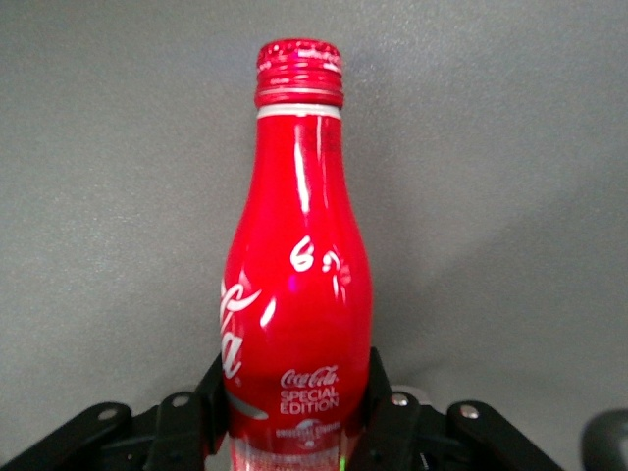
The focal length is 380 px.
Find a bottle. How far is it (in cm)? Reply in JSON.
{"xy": [295, 289], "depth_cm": 10.4}
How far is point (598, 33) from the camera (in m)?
0.141
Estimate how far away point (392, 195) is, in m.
0.151
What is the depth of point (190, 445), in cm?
8.1
